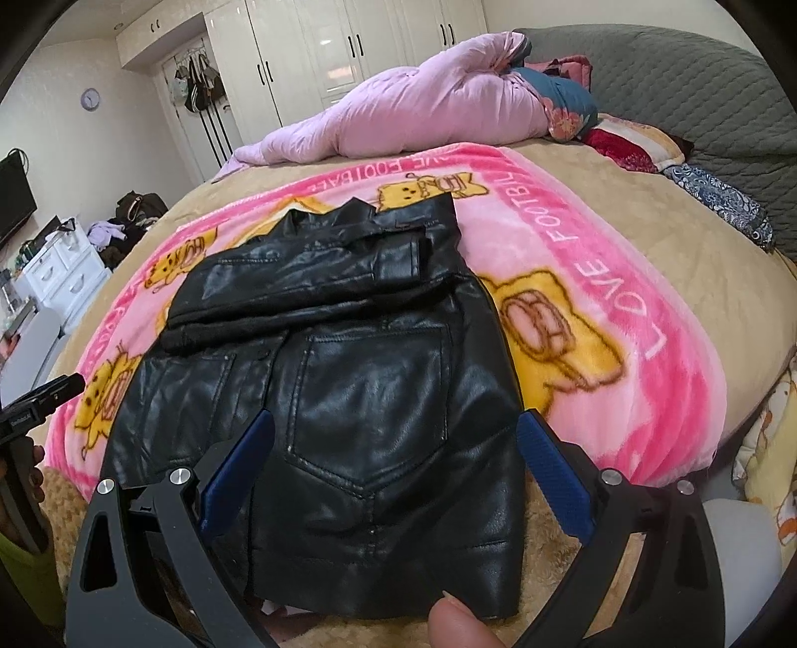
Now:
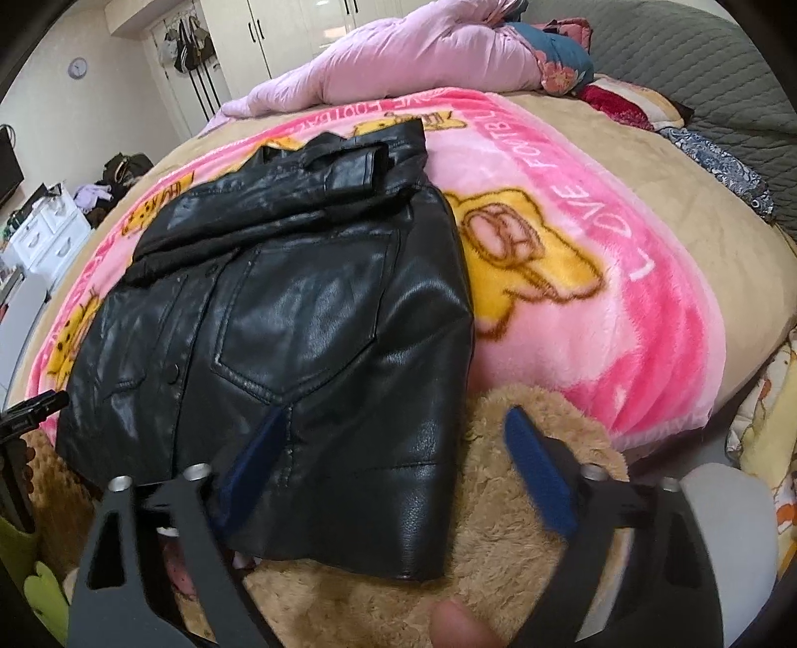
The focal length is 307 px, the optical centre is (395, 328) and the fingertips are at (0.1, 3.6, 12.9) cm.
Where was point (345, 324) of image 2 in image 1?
[415, 422]
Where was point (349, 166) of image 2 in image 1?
[394, 254]
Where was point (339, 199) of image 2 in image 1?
[387, 289]
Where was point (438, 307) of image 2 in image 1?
[499, 412]
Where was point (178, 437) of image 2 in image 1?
[253, 518]
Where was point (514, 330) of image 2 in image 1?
[553, 420]
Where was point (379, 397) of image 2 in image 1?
[454, 486]
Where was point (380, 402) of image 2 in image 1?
[455, 491]
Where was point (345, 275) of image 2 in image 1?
[406, 372]
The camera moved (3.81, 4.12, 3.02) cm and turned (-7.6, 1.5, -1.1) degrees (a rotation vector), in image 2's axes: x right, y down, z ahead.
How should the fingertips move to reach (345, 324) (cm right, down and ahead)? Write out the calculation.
In image 1: (415, 422)
Lens distortion: small
Corrected for the turn = (415, 422) rotated by (7.6, -1.5, 1.1) degrees = (405, 379)
Disparity in x = 405 - 345 = 60 px
Pixels from centre = 405 - 395 = 10 px
Depth = (focal length · move right - pixels from centre · move ahead) / disparity = (307 · 3.81 - 10 · 3.02) / 60 = (1169.67 - 30.2) / 60 = 1139.47 / 60 = 19.0 cm
Right of the camera = (x - centre x) · depth / focal length = (345 - 395) · 19.0 / 307 = -3.1 cm
Down from the camera = (y - centre y) · depth / focal length = (324 - 328) · 19.0 / 307 = -0.2 cm
Offset = (right, down, depth) - fingertips = (-3.1, -0.2, 19.0) - (0.1, 3.6, 12.9) = (-3.2, -3.8, 6.1) cm
Between the fingers? no
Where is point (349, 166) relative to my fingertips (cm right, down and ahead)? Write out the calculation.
In image 1: (394, 254)
Lens distortion: too large to triangulate
Estimated depth ≈ 26.5 cm
Right of the camera ≈ -4.4 cm
Down from the camera ≈ -15.7 cm
Offset = (right, down, depth) - fingertips = (-4.4, -15.7, 26.5) - (0.1, 3.6, 12.9) = (-4.5, -19.3, 13.6) cm
Between the fingers? no
